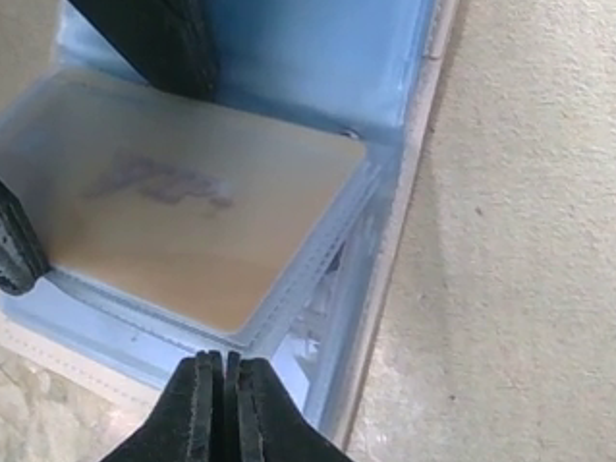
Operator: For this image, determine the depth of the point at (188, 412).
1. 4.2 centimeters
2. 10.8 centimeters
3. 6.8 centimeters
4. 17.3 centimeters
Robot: 2. 10.8 centimeters
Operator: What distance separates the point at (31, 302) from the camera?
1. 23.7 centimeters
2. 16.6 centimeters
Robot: 2. 16.6 centimeters
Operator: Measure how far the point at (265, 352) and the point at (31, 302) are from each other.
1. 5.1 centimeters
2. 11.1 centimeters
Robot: 1. 5.1 centimeters
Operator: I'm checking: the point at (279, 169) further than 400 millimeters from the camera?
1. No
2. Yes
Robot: 1. No
